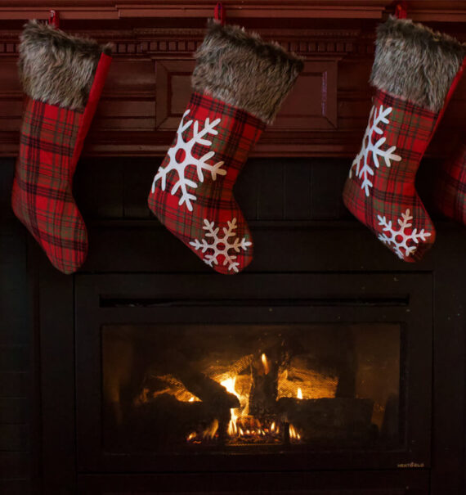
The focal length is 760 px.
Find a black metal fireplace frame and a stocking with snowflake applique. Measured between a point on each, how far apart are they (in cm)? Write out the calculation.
Black metal fireplace frame: at (254, 310), depth ≈ 166.8 cm
Stocking with snowflake applique: at (219, 142), depth ≈ 145.2 cm
Offset across the image ≈ 34.6 cm
Depth offset = 166.8 − 145.2 = 21.6 cm
Distance = √(offset across the image² + depth offset²) = √(34.6² + 21.6²) = 40.8 cm
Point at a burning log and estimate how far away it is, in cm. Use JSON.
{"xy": [329, 416], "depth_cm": 170.3}
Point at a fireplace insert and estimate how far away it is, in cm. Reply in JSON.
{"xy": [252, 371], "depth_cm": 170.4}
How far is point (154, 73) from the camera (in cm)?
157.4
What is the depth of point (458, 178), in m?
1.566
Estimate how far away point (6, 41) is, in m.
1.560
